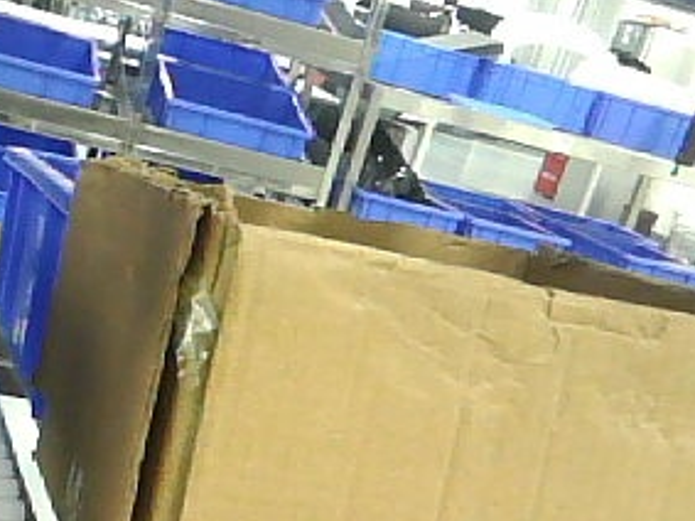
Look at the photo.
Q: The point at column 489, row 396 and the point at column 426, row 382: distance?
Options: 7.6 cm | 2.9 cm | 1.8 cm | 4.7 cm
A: 2.9 cm
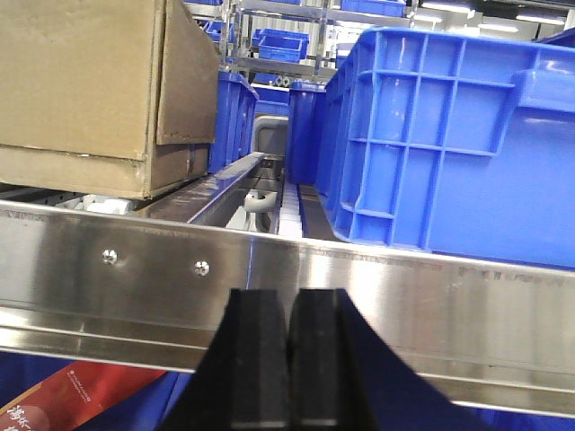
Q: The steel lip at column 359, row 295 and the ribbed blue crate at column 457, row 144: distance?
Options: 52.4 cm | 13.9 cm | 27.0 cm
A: 13.9 cm
